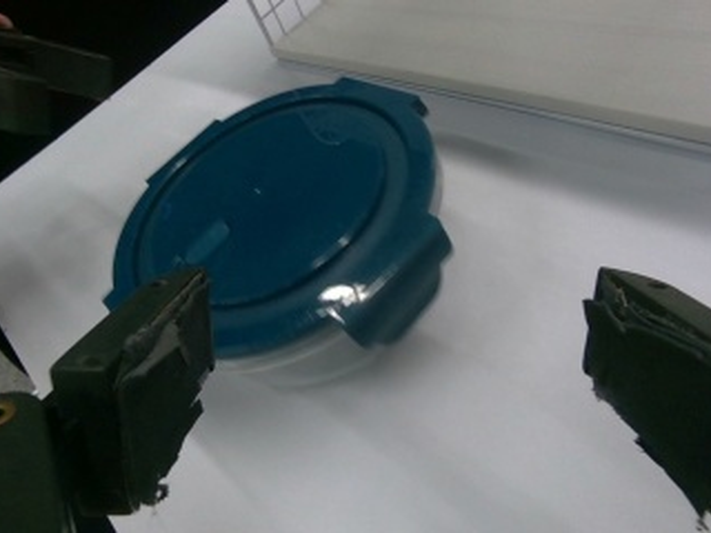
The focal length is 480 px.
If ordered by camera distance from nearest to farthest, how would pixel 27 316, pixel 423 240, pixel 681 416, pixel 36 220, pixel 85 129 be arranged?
pixel 681 416
pixel 423 240
pixel 27 316
pixel 36 220
pixel 85 129

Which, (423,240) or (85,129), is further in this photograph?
(85,129)

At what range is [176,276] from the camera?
9.1cm

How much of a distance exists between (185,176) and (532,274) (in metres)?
0.169

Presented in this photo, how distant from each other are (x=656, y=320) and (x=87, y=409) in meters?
0.087

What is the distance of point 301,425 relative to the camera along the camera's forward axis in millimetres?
214

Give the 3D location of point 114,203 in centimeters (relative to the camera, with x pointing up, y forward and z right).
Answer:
(4.8, 36.5, -18.3)

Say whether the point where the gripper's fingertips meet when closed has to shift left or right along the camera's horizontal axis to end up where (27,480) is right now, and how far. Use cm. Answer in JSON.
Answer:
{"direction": "left", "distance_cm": 4.5}

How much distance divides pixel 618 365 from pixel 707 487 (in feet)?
0.074

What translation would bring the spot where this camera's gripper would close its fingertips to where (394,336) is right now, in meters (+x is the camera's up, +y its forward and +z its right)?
(-0.018, 0.057, 0.004)

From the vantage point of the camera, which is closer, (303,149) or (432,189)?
(432,189)

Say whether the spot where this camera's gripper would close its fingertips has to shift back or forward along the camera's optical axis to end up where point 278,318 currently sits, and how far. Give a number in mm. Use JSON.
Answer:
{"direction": "forward", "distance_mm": 50}

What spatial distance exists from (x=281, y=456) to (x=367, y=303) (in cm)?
9.4

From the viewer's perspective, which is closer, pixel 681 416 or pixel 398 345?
pixel 681 416

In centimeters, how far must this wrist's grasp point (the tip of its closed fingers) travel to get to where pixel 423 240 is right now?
5.2

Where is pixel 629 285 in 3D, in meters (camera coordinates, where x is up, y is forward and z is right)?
(-0.003, 0.087, 0.050)

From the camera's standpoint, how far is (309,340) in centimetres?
16.1

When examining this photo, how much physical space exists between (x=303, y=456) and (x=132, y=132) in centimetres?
34.1

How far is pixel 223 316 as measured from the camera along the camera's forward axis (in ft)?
0.569

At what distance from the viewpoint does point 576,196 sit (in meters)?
0.235

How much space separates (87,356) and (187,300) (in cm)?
2.2

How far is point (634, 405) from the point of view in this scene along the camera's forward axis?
0.083 metres

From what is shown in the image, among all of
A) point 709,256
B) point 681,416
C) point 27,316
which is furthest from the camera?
point 27,316

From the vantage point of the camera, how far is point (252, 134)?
0.756 feet

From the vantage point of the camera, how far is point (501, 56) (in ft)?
0.978

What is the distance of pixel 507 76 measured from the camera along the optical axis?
28.5 cm

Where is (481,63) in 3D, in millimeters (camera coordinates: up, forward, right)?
(127, 301, 79)
